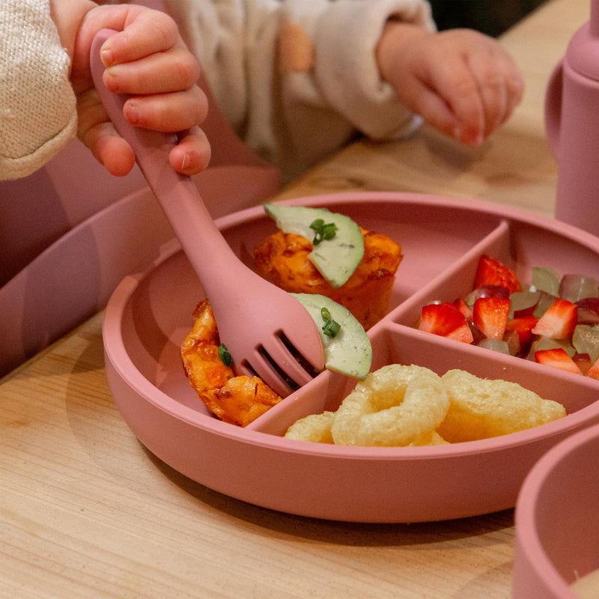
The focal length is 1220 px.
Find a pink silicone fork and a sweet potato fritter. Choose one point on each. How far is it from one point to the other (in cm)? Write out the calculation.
Pink silicone fork: at (219, 266), depth ≈ 39.0 cm
Sweet potato fritter: at (308, 279), depth ≈ 40.5 cm
Gap in the image plane ≈ 2.9 cm
Depth gap = 40.5 - 39.0 = 1.5 cm
Distance = sqrt(gap in the image plane^2 + depth gap^2) = sqrt(2.9^2 + 1.5^2) = 3.3 cm
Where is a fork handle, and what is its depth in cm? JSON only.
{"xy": [166, 180], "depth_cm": 39.1}
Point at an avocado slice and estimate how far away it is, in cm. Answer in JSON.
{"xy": [326, 250], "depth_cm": 40.8}
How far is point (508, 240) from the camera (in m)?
0.446
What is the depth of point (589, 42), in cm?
41.9
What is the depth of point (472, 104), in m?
0.540
